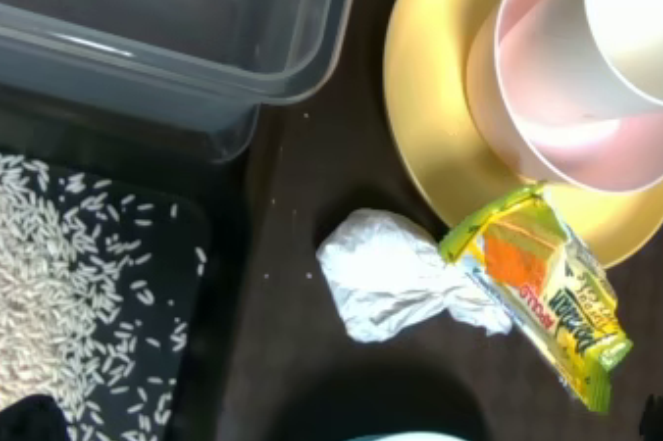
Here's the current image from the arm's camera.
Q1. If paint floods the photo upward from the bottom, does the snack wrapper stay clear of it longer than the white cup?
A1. no

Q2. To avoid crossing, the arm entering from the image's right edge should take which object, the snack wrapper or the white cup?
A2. the white cup

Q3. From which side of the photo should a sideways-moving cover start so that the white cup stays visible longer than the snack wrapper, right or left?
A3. left

